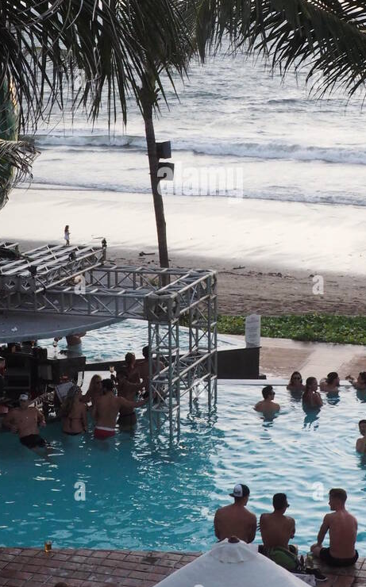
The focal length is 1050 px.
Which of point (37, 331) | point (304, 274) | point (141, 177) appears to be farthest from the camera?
point (141, 177)

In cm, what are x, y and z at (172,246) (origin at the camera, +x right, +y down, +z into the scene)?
(-36, -167, 3714)

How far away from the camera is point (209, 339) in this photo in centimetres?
1773

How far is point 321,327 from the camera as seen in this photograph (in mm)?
25256

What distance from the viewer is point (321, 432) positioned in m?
17.8

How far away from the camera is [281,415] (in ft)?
61.5

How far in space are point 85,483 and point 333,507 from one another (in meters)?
4.77

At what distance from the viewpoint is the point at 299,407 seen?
62.9 feet

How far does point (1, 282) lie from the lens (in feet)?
55.8

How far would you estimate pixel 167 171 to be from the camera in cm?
2207

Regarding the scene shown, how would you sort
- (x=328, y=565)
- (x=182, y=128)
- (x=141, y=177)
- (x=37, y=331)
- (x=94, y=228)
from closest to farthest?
(x=328, y=565) → (x=37, y=331) → (x=94, y=228) → (x=141, y=177) → (x=182, y=128)

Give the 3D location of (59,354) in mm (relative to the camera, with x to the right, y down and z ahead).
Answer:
(-2551, 1243, 21857)

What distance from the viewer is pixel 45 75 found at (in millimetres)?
5171

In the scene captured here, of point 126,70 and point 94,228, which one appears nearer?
point 126,70

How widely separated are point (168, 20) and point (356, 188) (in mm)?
45927

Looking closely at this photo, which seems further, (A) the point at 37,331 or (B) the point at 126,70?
(A) the point at 37,331

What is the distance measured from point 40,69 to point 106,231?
34734 mm

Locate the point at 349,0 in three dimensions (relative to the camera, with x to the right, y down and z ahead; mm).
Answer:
(1552, -2728, 9605)

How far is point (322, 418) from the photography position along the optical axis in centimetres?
1852

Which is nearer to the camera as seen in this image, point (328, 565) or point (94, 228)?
point (328, 565)

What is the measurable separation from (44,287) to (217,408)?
13.8 feet

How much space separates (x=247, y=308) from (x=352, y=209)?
61.1ft

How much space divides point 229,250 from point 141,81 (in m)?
31.5
